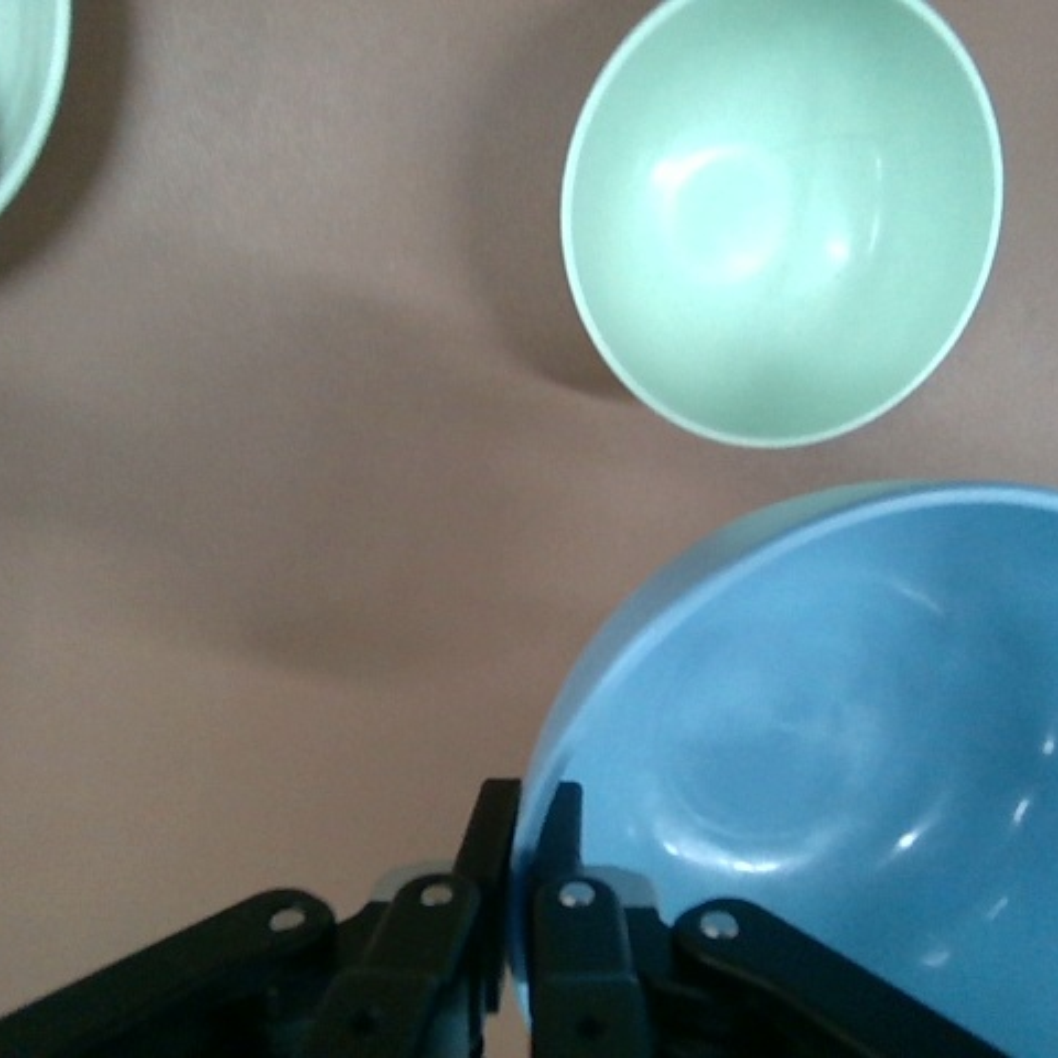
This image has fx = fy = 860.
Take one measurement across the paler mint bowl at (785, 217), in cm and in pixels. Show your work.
Physical span ≈ 13.5 cm
Opposite edges: (560, 224), (1001, 224)
Apparent span = 1001 - 560 = 441 px
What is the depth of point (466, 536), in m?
0.323
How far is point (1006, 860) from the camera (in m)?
0.187
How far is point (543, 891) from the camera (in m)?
0.120
